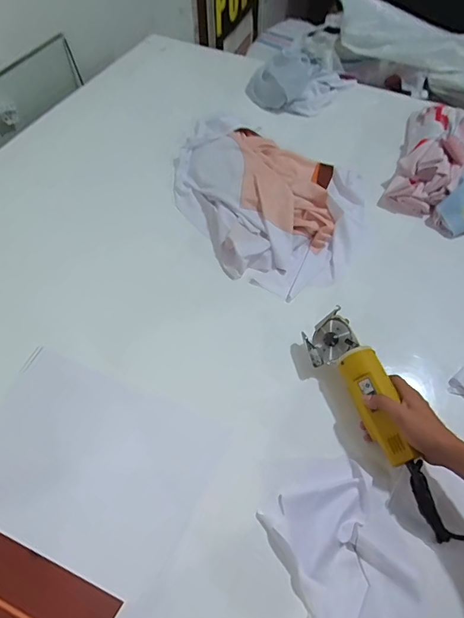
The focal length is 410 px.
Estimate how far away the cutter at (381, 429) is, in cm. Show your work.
Edge pixels: (315, 325), (463, 538)
Physical size parallel to the image plane: about 38.2 cm
Apparent size = sqrt((463 - 315)^2 + (538 - 325)^2) = 259 px
Distance from the camera = focal length * physical size / apparent size = 410 * 38.2 / 259 = 60.5 cm
